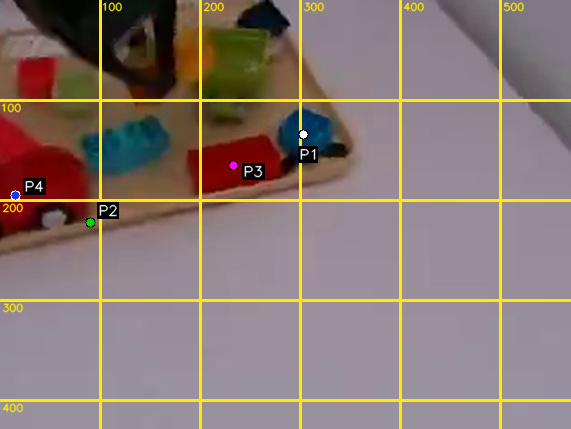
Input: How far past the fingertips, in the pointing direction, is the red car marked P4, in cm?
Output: About 33.6cm.
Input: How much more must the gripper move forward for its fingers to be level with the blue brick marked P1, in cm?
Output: Looks like 40.3cm.
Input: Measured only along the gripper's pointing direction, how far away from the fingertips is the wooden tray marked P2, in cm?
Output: 33.6cm in the pointing direction.
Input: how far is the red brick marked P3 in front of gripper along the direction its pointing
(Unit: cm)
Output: About 38.1cm, forward only.
